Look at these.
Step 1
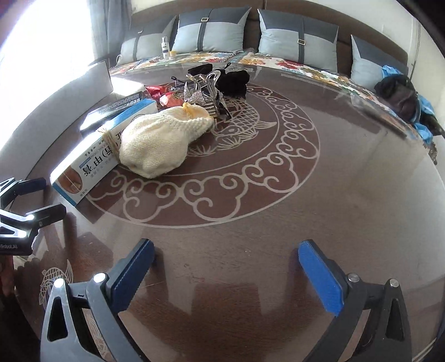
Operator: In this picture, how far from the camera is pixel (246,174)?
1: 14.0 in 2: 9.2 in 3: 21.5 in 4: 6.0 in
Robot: 4
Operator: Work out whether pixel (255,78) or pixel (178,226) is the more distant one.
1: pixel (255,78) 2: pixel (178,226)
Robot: 1
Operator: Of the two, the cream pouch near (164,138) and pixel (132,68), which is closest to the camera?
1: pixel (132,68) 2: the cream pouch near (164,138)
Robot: 2
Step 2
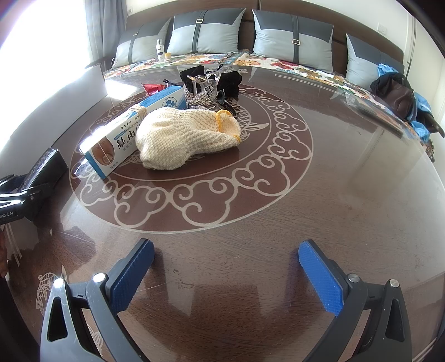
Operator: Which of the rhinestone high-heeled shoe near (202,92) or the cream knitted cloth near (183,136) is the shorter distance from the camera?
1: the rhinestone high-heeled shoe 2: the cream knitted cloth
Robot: 2
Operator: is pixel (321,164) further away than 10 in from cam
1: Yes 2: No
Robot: 2
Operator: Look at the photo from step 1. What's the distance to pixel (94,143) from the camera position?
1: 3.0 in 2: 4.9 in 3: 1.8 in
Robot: 2
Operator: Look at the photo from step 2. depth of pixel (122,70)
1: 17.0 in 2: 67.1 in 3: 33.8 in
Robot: 3
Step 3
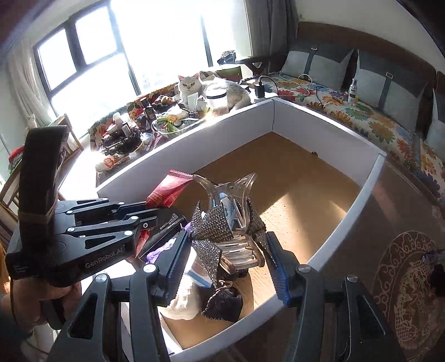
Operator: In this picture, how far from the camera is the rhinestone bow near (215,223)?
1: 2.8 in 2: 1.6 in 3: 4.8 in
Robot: 3
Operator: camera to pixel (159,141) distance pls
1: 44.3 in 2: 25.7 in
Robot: 2
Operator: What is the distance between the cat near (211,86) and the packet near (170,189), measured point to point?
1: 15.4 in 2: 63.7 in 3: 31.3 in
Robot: 3
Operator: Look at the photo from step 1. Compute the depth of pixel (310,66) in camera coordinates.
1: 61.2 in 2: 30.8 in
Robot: 2
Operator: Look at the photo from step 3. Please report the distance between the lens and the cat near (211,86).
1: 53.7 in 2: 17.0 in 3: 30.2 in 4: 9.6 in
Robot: 3
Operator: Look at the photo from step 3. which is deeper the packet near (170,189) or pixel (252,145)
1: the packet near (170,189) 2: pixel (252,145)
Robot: 2
